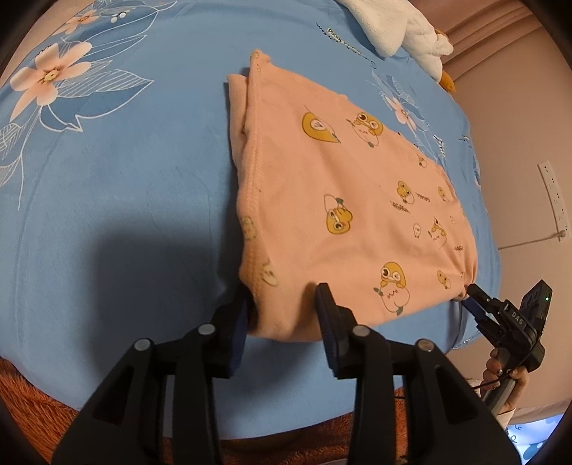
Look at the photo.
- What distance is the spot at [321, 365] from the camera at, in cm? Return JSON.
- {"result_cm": 12.5}
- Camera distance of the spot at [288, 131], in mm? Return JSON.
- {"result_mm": 141}
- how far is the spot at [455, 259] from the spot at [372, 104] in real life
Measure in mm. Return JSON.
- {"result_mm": 256}
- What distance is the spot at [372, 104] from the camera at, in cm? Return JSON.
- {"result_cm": 27.7}
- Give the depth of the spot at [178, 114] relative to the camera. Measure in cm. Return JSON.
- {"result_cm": 12.3}
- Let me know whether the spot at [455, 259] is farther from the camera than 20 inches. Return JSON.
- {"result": false}
